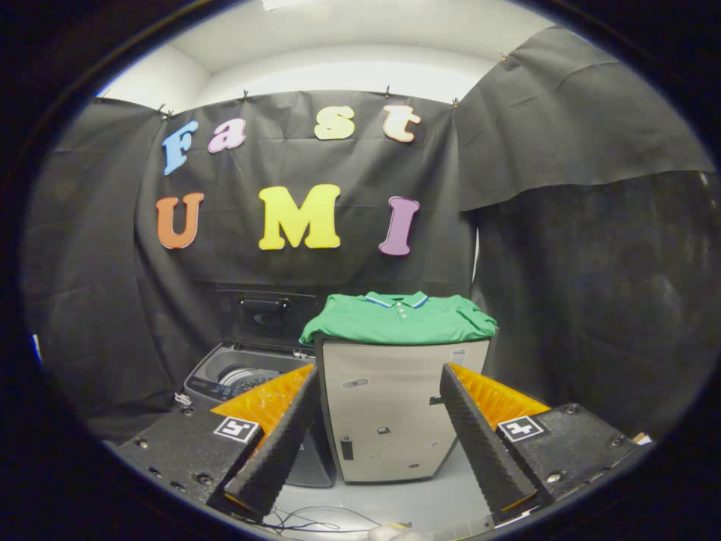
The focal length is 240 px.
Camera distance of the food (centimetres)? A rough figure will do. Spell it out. can't see any food
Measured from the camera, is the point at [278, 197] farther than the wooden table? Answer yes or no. no wooden table visible
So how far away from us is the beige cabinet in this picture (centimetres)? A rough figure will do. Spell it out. forty-nine centimetres
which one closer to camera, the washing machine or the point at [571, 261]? the point at [571, 261]
